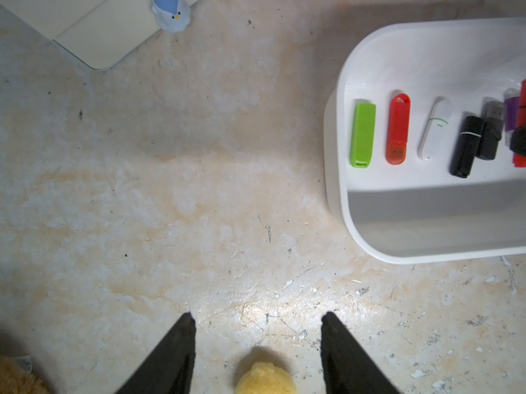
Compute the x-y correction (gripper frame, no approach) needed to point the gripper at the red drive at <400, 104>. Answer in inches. Right by 5.2 inches, up by 2.6 inches.
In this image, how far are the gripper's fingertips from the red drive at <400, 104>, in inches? Approximately 8.8 inches.
